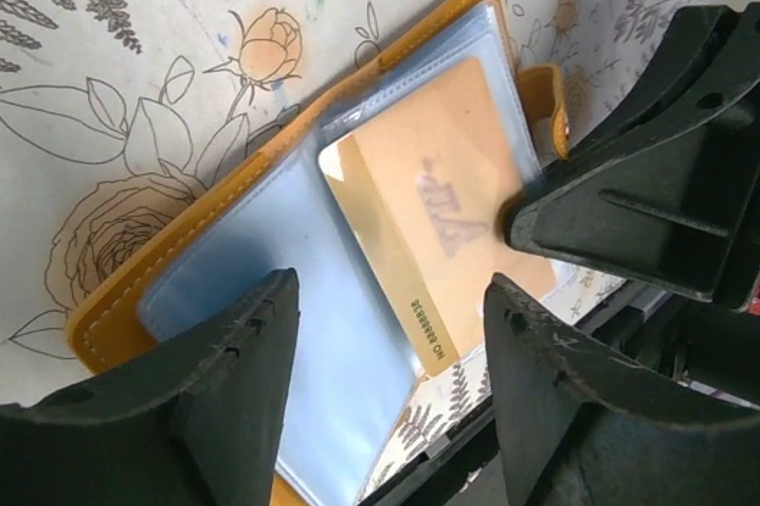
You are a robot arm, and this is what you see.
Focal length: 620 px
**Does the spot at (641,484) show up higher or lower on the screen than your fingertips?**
lower

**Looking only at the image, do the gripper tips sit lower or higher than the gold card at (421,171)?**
lower

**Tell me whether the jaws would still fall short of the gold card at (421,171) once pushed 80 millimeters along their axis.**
nope

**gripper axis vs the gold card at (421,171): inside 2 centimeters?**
yep

